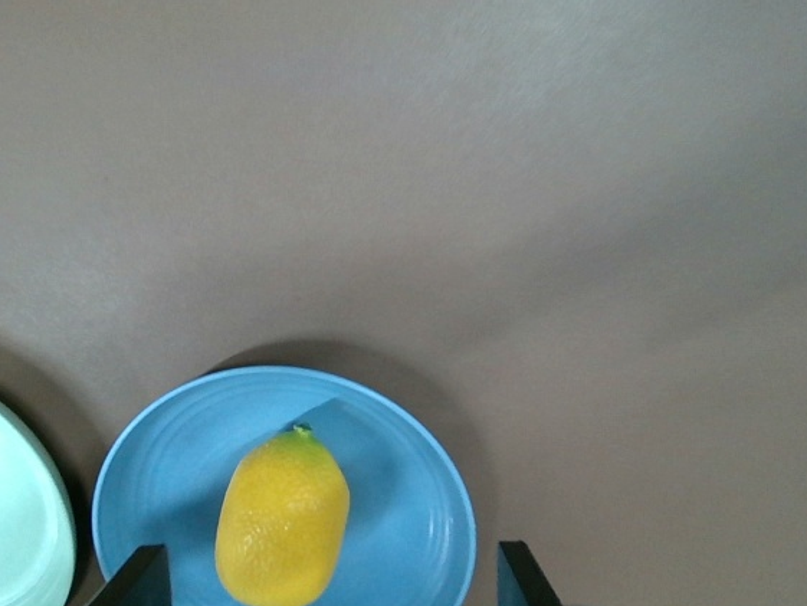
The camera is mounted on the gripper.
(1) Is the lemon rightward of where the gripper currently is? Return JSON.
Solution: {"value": false}
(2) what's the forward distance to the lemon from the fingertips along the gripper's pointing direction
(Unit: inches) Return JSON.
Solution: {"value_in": 3.3}
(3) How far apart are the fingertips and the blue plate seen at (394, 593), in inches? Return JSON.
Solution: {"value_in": 6.7}
